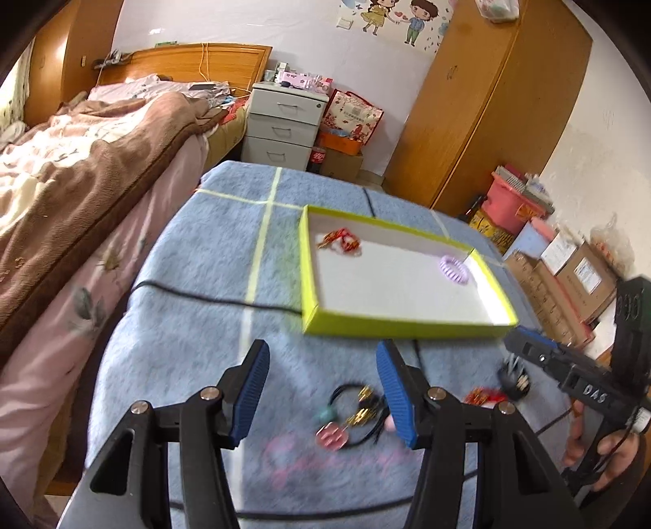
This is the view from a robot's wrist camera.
Need depth of pixel (x=257, y=451) from the camera.
127 millimetres.
what depth is pixel (x=473, y=436) at
60 millimetres.
Check whether the distance from the camera to pixel (x=159, y=359) is below 230 millimetres.
Yes.
Find the distance between pixel (x=119, y=181) and the camera.
360 millimetres.
What is the Euclidean distance between pixel (x=194, y=215) and pixel (x=119, y=181)?
320 millimetres.
Estimate the extra distance from the camera to pixel (x=194, y=215) compared with pixel (x=289, y=478).
135 millimetres.
Tell me the distance between pixel (x=257, y=451) and pixel (x=473, y=436).
126 millimetres.
